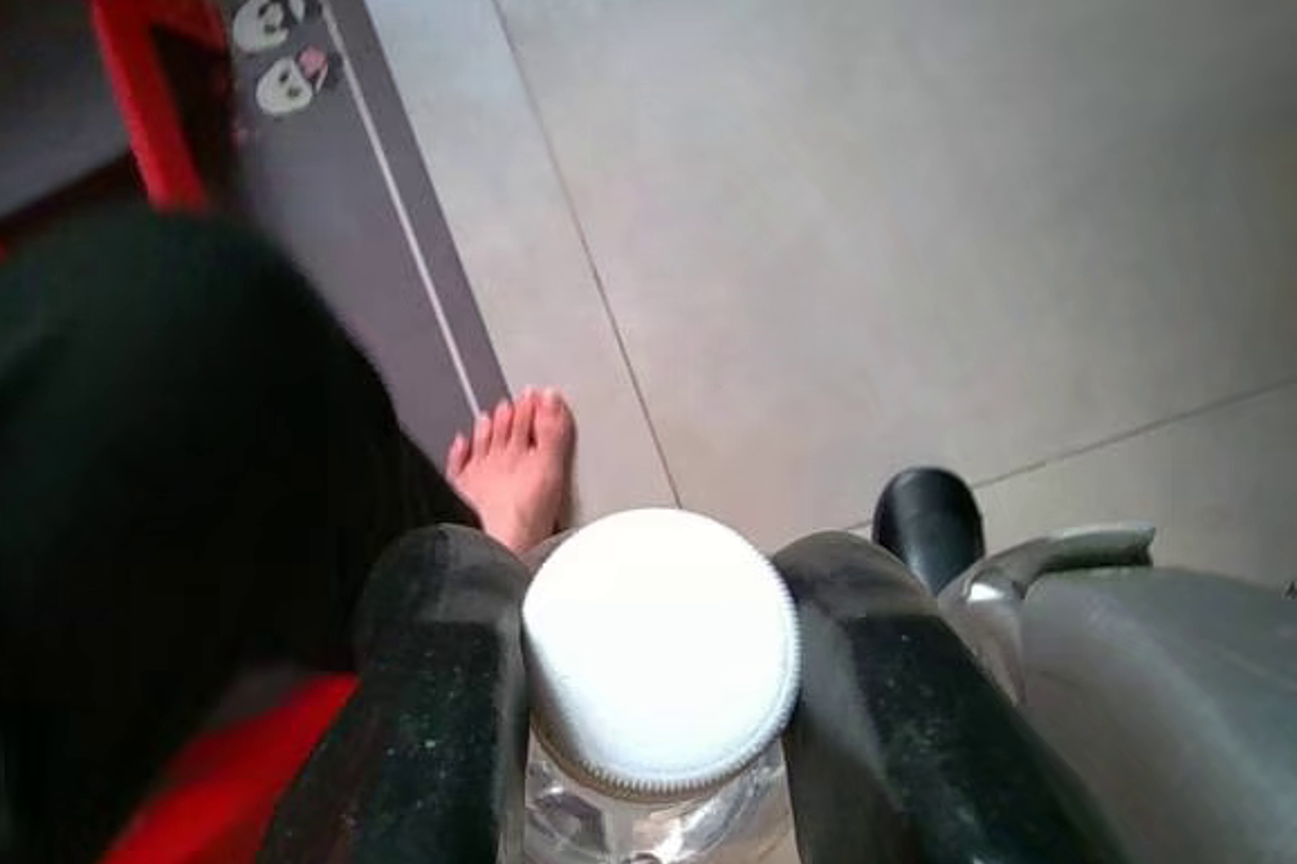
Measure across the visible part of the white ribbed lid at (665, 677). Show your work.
True size ≈ 2.7 cm
Endpoints: (647, 511), (678, 790)
Size in pixels = √((678 - 647)² + (790 - 511)²) = 281 px
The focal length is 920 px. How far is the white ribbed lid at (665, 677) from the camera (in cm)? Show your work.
Distance from the camera = focal length × true size / size in pixels = 920 × 2.7 / 281 = 8.8 cm
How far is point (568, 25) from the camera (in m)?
0.68
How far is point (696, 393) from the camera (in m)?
0.68
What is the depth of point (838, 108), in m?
0.64
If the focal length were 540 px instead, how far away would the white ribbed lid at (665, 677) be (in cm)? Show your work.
Distance from the camera = focal length × true size / size in pixels = 540 × 2.7 / 281 = 5.2 cm
